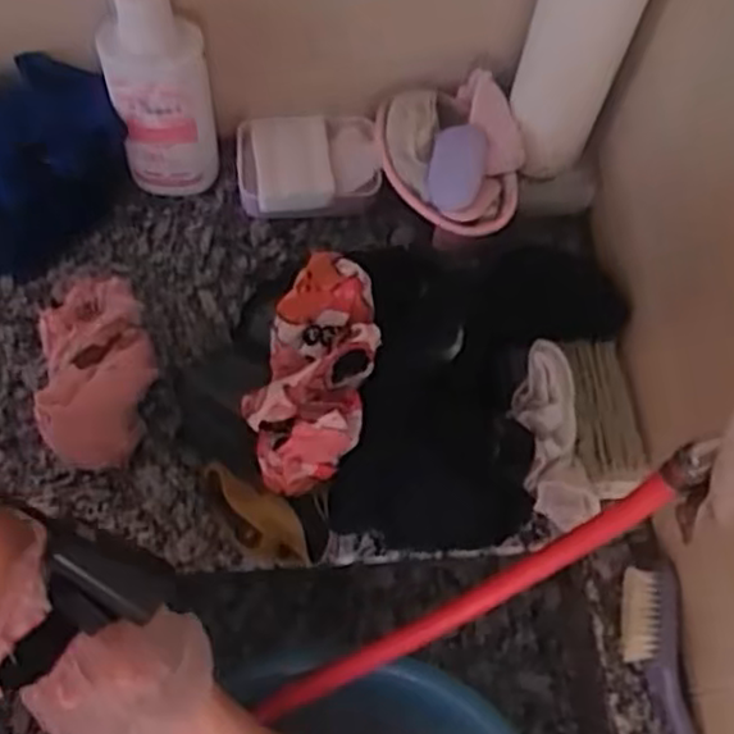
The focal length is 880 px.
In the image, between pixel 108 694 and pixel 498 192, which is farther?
pixel 498 192

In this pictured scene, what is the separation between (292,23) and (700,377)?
455mm

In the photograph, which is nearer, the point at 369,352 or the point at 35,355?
the point at 369,352

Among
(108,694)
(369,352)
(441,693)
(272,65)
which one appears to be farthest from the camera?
(272,65)

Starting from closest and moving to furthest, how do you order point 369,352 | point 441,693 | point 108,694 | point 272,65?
point 108,694 < point 369,352 < point 441,693 < point 272,65

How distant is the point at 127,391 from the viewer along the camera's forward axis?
0.647 metres

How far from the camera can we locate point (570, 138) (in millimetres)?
775

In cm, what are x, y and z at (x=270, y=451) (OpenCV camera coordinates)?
(-6.9, 6.1, 62.6)

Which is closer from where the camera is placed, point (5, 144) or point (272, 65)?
point (5, 144)

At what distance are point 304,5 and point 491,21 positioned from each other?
153 mm

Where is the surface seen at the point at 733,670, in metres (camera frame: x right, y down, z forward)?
(0.251, 0.208, 0.599)

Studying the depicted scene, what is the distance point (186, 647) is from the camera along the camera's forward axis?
1.693 feet

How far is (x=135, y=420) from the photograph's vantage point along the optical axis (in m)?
0.677

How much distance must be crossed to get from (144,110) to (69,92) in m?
0.063

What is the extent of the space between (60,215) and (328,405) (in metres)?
0.331

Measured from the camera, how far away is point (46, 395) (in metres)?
0.646

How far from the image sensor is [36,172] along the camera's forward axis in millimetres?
716

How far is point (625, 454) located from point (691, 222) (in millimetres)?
190

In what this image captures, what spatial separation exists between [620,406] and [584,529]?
16.3 centimetres

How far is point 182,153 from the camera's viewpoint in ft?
2.441

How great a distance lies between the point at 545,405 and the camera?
68.9cm

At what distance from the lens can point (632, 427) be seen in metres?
0.696

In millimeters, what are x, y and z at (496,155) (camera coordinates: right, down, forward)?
(110, -180, 750)
